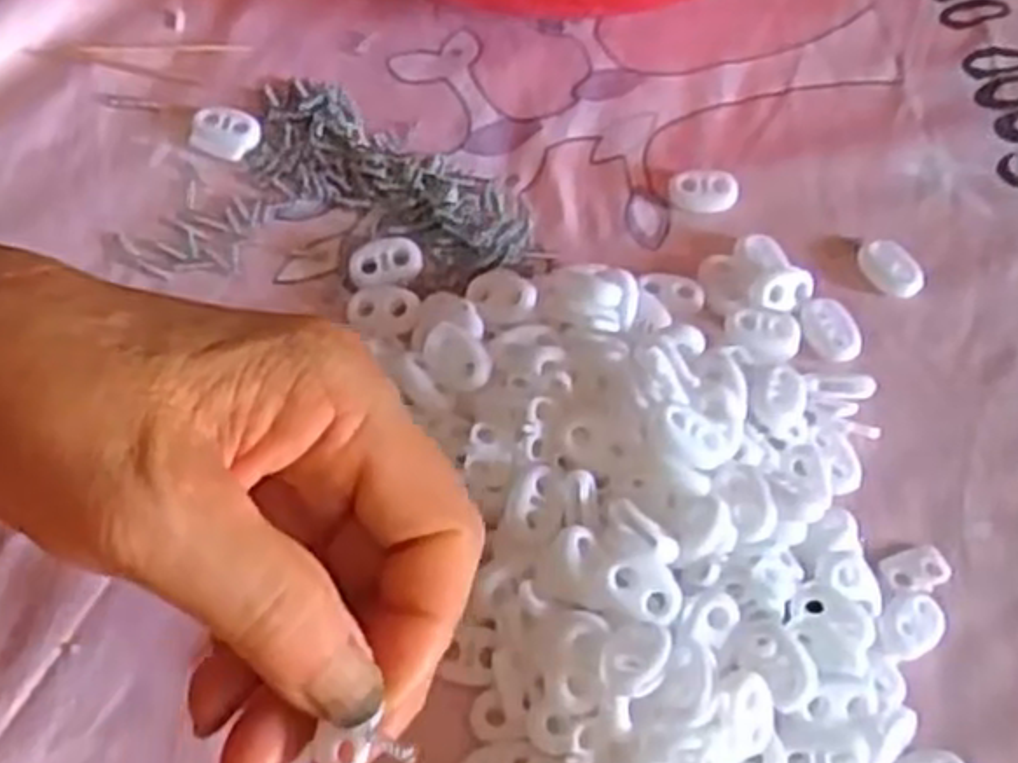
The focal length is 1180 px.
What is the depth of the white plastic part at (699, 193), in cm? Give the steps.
Endpoints: (667, 193), (739, 193)
Actual size ≈ 2.4 cm
Apparent size = 739 − 667 = 72 px
Distance = focal length × actual size / apparent size = 1180 × 2.4 / 72 = 39.3 cm
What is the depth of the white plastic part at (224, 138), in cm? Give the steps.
Endpoints: (188, 135), (261, 135)
Actual size ≈ 2.4 cm
Apparent size = 261 − 188 = 73 px
Distance = focal length × actual size / apparent size = 1180 × 2.4 / 73 = 38.8 cm
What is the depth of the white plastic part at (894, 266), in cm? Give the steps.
Endpoints: (857, 270), (922, 270)
Actual size ≈ 2.1 cm
Apparent size = 922 − 857 = 65 px
Distance = focal length × actual size / apparent size = 1180 × 2.1 / 65 = 38.1 cm
